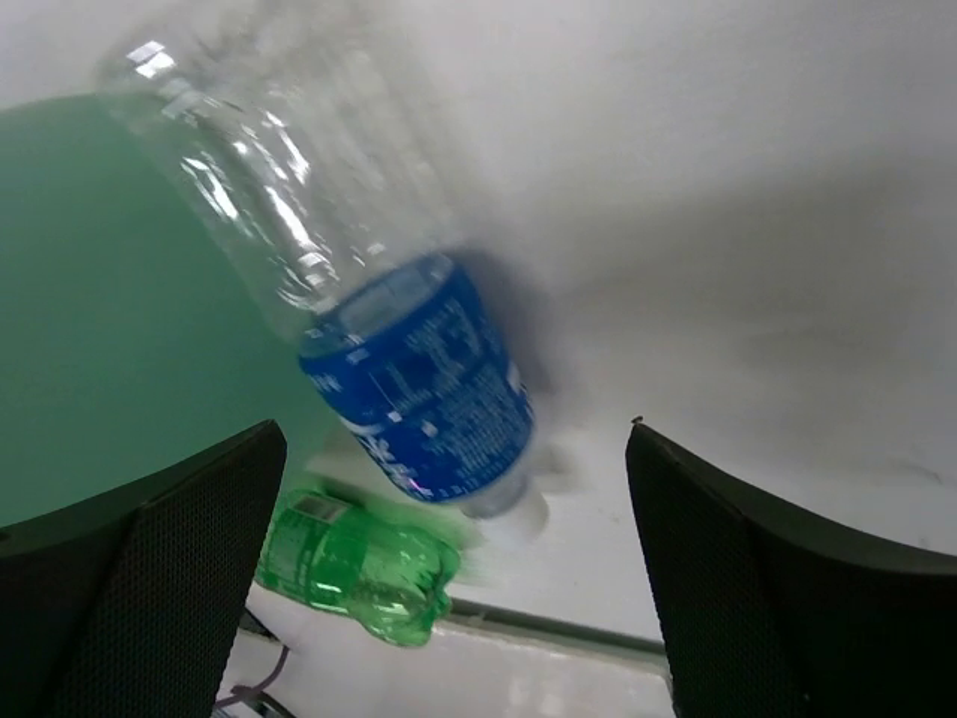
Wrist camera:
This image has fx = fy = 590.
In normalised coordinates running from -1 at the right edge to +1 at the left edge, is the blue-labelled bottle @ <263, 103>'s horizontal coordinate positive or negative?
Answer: positive
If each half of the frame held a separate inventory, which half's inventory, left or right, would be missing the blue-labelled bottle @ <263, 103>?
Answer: right
